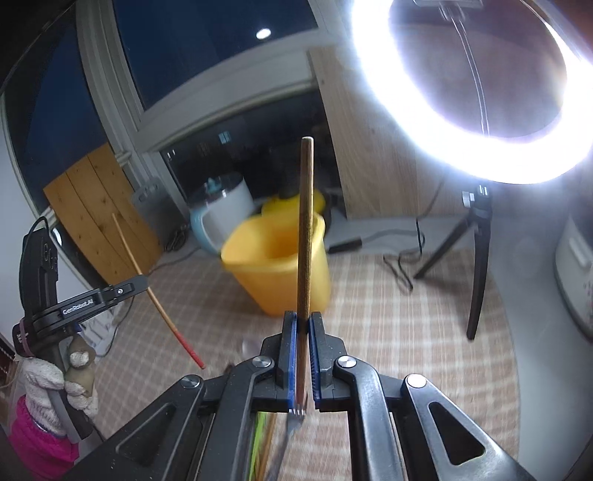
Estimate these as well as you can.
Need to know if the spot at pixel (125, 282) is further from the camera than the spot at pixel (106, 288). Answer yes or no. yes
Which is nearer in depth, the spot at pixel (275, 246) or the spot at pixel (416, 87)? the spot at pixel (416, 87)
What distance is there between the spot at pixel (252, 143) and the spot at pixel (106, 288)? 0.562 metres
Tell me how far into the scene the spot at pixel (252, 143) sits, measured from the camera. 0.592 metres
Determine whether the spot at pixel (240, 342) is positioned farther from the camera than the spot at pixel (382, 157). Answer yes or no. no
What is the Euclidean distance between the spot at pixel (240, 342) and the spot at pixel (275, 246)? 0.179 metres
